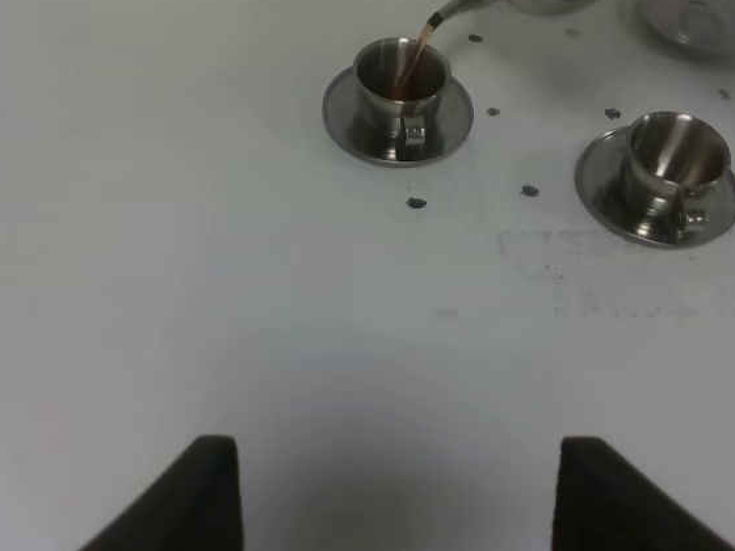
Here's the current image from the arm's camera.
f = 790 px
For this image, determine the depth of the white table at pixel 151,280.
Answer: 442 mm
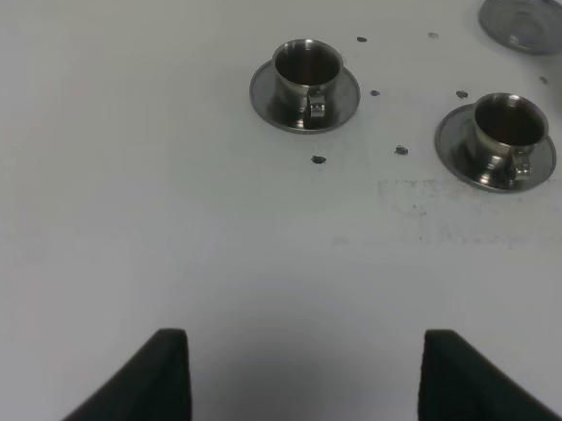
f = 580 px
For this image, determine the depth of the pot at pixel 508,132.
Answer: 463 mm
